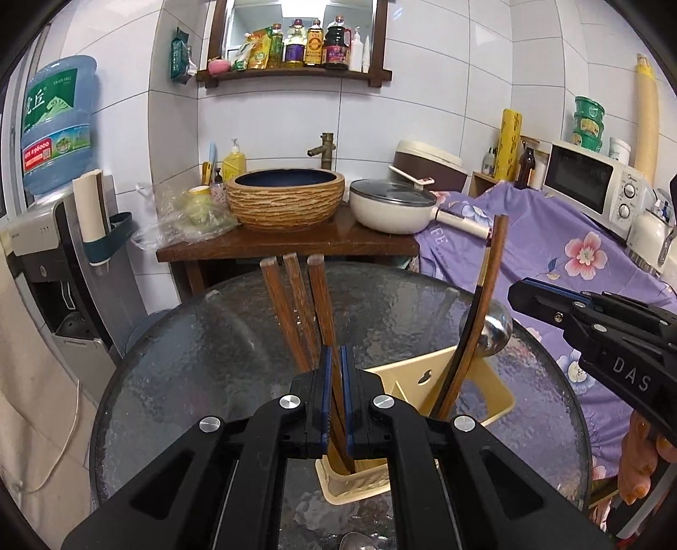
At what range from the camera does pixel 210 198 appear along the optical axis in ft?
2.423

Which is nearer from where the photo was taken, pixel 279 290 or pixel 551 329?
pixel 279 290

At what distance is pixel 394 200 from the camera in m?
0.691

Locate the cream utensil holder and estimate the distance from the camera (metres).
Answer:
[427,381], 0.204 metres

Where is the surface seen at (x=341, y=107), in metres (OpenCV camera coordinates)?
(0.015, -0.721, 0.884)

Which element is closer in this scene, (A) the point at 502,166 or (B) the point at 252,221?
(B) the point at 252,221

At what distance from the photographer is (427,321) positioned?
0.462 m

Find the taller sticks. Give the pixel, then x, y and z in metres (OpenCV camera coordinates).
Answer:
(487, 288), at (0.113, 0.003, 0.174)

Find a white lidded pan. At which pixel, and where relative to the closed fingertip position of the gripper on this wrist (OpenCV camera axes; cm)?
(394, 207), offset (15.7, -24.8, 56.3)

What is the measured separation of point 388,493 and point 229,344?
1.031ft

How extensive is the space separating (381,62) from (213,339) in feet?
3.653

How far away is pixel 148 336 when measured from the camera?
36.8 centimetres

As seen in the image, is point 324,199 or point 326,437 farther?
point 324,199

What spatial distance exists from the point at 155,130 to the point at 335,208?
633 millimetres

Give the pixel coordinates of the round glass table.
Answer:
(191, 339)

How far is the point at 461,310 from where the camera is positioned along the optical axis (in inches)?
19.54

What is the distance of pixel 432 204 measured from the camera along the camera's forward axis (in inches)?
28.39

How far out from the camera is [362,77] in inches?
30.51

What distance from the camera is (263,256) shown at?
69.6 centimetres

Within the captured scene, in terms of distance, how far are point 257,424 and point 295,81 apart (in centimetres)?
112.7

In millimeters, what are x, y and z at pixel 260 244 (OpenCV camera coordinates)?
(-212, -109, 680)
